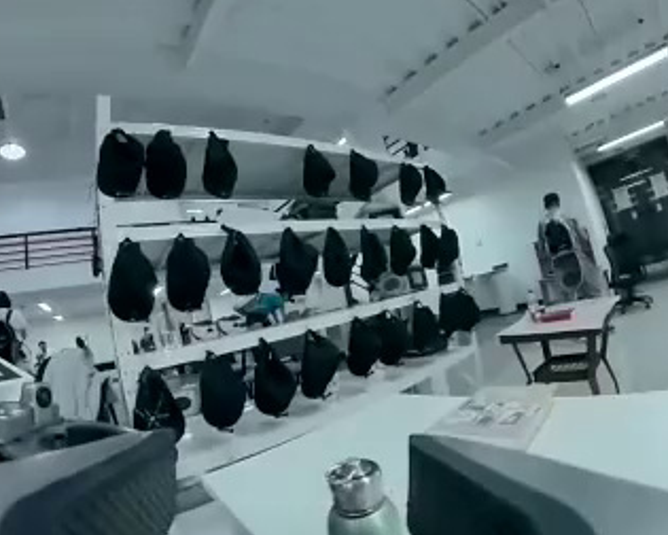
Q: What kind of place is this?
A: A large indoor workshop or lab
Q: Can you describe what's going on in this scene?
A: Rows of black bags hang along a tall white shelving unit in a big, bright room. A metal-capped bottle stands on a white surface in the foreground, and a table with something red on it is off to the right. A few people can be seen in the background.
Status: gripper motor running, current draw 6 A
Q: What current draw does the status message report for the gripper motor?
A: 6 A
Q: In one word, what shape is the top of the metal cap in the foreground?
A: Round
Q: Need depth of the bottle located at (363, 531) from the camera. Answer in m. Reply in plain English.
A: Around 0.24 metres.
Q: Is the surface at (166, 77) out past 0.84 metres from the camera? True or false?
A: true
